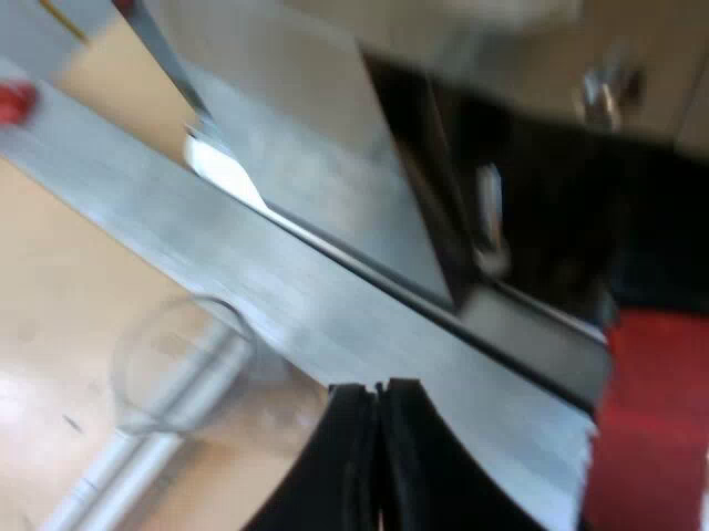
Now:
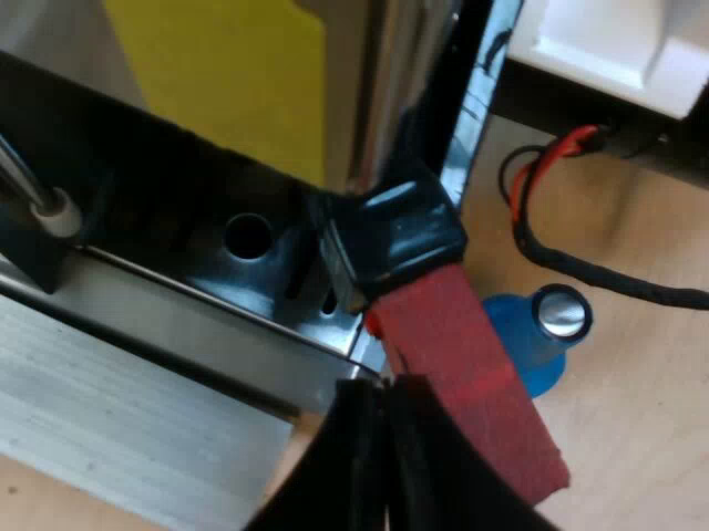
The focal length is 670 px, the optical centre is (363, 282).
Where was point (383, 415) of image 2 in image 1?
on the gripper
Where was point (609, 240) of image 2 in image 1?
out of view
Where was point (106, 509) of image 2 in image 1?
hidden
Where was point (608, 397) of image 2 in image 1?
out of view
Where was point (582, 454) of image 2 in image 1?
out of view
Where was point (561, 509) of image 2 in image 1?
out of view
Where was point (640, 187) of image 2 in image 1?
out of view
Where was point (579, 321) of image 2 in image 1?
out of view
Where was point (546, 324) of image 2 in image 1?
out of view
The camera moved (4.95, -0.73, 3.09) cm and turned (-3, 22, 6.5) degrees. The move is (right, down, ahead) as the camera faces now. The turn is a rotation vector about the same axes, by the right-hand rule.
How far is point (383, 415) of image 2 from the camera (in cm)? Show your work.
Same point in image 1: it moves with the camera, so can't triangulate
Depth ~ 10.2 cm
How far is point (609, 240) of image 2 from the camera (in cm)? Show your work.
Same point in image 1: out of view, so can't triangulate
Depth ~ 34.3 cm
